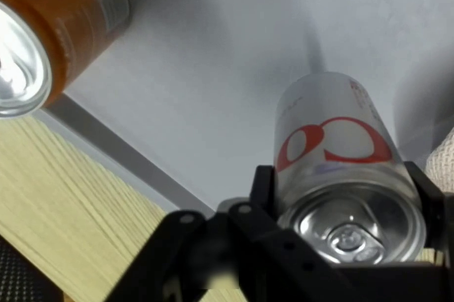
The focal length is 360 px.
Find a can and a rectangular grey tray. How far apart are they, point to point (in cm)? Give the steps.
Can: at (349, 201), depth ≈ 12.9 cm
Rectangular grey tray: at (165, 111), depth ≈ 26.9 cm
Gap in the image plane ≈ 11.5 cm
Depth gap = 26.9 - 12.9 = 14.0 cm
Straight-line distance = sqrt(gap in the image plane^2 + depth gap^2) = sqrt(11.5^2 + 14.0^2) = 18.1 cm
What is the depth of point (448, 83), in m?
0.261
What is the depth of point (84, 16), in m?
0.165
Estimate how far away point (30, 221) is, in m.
0.337
